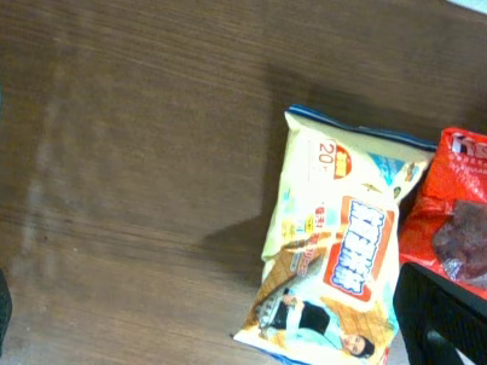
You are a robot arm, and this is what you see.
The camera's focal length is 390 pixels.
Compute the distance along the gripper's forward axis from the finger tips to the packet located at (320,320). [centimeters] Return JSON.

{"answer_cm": 14.9}

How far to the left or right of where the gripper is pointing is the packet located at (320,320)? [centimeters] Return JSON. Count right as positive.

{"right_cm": 9.3}

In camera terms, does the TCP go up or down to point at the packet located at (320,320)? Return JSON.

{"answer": "down"}

